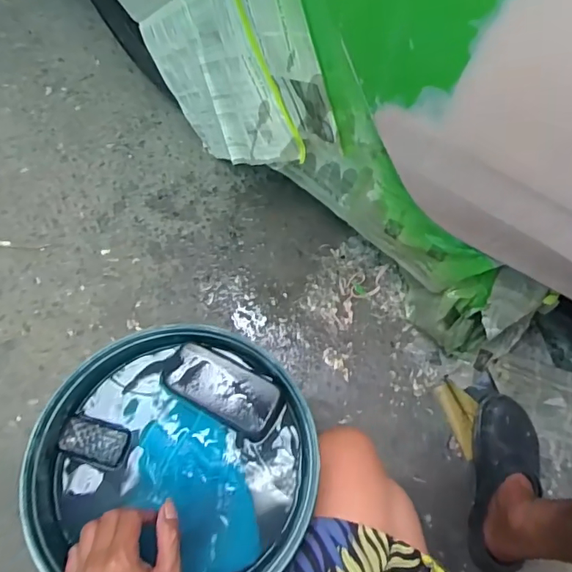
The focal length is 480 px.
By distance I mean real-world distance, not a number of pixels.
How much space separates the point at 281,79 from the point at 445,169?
11.12 inches

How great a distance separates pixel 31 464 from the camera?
0.50 meters

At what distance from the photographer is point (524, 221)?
1.733 ft

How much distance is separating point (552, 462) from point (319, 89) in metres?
0.76

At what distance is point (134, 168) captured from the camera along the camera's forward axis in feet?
3.30

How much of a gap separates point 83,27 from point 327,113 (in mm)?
826

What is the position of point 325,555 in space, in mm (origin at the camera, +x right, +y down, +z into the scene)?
(43, 298, 526)

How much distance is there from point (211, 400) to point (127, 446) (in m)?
0.11

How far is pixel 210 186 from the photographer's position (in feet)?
3.29

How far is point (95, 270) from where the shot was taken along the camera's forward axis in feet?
3.03

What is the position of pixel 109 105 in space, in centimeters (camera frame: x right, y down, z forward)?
(-39.8, -40.8, 107.4)

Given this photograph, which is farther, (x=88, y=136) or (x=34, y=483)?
(x=88, y=136)

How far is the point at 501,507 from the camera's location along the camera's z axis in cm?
74.0

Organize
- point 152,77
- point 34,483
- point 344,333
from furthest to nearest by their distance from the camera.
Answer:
1. point 152,77
2. point 344,333
3. point 34,483

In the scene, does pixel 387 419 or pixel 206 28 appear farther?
pixel 387 419

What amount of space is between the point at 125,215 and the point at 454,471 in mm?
794

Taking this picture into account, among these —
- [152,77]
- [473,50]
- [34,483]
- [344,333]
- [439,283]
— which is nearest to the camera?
[473,50]

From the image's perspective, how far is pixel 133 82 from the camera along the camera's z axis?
1.07m

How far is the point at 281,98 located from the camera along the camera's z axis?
2.334 ft

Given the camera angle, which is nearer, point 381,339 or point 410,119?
point 410,119

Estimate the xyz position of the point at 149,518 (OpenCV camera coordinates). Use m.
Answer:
(-0.134, 0.229, 0.470)

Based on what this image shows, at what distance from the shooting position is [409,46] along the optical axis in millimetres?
432

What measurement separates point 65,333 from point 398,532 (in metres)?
0.66
